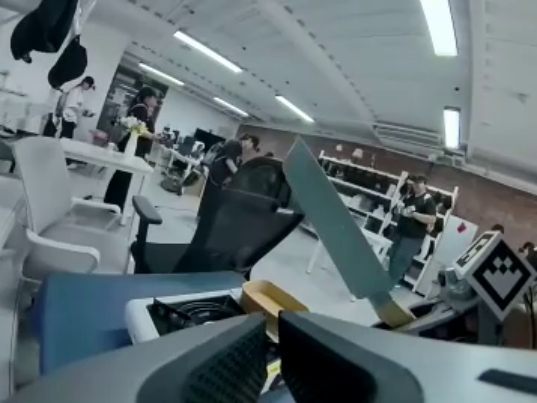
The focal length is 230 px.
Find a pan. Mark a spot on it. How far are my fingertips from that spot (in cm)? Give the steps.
Where the fingertips would meet: at (281, 300), depth ~ 11.0 cm
Pan: at (334, 220), depth ~ 21.9 cm
Ahead = object depth - fingertip depth = 21.9 - 11.0 = 10.9 cm
Right of the fingertips ~ 6.0 cm
Down from the fingertips ~ -3.0 cm
Total distance = sqrt(ahead**2 + right**2 + down**2) = sqrt(10.9**2 + 6.0**2 + (-3.0)**2) = 12.8 cm
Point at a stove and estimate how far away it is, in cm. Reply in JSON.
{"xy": [185, 310], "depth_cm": 44.9}
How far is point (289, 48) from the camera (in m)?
3.020
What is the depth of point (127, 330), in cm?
40.9
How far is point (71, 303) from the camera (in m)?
0.399
